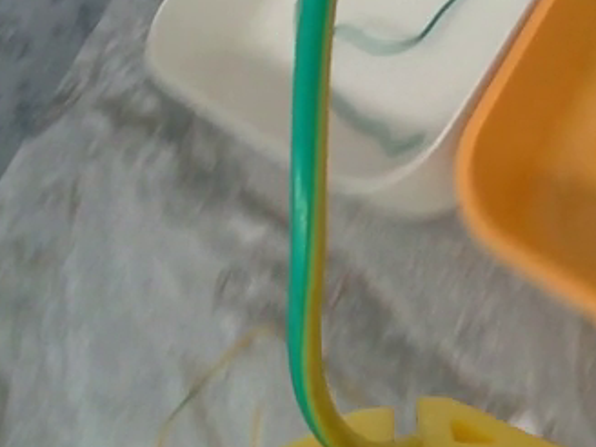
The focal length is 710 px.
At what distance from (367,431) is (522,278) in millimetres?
295

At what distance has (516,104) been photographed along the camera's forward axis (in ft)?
1.071

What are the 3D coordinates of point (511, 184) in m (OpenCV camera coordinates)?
(0.105, -0.019, 0.340)

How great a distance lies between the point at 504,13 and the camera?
40.9cm

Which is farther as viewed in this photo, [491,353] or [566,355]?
[491,353]

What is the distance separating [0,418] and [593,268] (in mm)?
440

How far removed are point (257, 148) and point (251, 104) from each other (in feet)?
0.099

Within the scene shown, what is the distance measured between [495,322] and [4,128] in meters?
0.554

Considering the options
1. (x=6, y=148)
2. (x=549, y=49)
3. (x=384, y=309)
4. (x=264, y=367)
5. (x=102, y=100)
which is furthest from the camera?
(x=6, y=148)

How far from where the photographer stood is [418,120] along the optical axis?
0.420 m

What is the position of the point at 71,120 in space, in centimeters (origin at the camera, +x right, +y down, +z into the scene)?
(-19.4, -9.0, 64.3)

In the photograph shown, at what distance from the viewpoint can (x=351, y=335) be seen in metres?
0.408

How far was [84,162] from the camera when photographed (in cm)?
61.0

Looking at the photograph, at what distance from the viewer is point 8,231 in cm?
63.8

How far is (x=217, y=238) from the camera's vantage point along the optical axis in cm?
49.4

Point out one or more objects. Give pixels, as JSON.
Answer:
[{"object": "thin green-yellow striped wire", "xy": [306, 100]}]

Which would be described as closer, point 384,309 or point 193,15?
point 384,309

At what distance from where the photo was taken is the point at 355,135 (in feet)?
1.463
